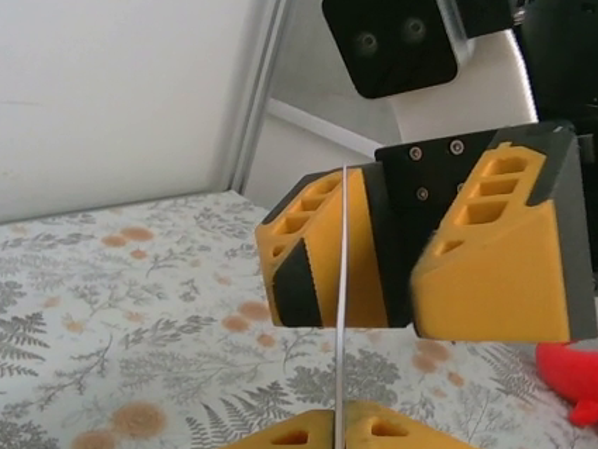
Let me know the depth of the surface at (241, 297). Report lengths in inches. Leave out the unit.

25.7

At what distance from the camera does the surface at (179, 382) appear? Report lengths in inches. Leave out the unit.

19.4

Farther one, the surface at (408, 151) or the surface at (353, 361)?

surface at (353, 361)

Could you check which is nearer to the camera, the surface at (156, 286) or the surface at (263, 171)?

surface at (156, 286)

